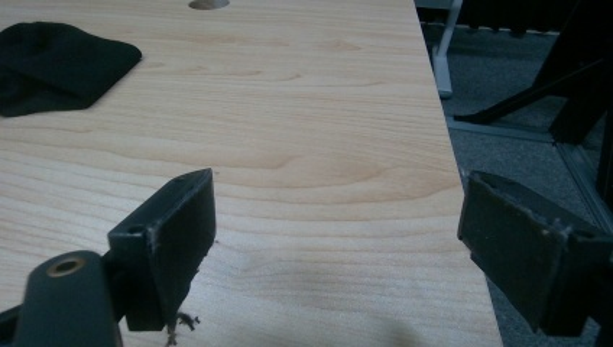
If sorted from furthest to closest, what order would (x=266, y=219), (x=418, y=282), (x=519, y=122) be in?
1. (x=519, y=122)
2. (x=266, y=219)
3. (x=418, y=282)

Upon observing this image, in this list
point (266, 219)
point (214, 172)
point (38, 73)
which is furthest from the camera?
point (38, 73)

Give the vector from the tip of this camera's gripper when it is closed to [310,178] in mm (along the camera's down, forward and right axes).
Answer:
(-4, 60, -7)

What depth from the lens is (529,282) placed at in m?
0.069

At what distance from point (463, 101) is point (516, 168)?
1.430ft

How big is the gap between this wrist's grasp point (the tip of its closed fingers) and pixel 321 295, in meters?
0.045

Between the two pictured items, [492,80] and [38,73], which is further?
[492,80]

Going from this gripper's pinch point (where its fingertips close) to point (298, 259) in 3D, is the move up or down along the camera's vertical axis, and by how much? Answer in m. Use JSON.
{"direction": "down", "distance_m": 0.031}

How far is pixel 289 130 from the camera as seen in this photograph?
0.663 ft

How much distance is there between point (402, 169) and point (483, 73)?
1.759m

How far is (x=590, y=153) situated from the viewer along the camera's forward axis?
116.7cm

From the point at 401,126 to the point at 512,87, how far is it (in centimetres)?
166.0

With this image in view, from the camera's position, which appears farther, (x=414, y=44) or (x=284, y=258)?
(x=414, y=44)

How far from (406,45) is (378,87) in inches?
3.49

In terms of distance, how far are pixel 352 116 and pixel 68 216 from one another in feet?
0.559

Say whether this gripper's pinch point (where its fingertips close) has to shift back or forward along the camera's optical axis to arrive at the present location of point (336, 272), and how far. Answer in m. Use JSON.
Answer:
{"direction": "forward", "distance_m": 0.020}

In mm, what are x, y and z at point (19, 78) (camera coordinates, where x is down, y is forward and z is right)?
(-65, 214, -196)

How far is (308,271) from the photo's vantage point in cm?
13.3

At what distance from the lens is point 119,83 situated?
24.4 cm

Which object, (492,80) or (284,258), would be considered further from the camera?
(492,80)

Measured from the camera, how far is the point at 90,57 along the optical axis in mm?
242

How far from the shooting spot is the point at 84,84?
0.222 meters

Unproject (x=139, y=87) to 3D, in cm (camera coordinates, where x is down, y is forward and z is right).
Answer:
(-6.6, 23.9, -12.7)

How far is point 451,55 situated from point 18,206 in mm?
1995

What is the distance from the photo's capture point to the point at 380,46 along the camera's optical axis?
0.295m

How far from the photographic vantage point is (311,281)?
0.426 feet

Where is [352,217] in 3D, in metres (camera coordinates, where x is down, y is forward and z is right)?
(0.022, 0.153, 0.022)
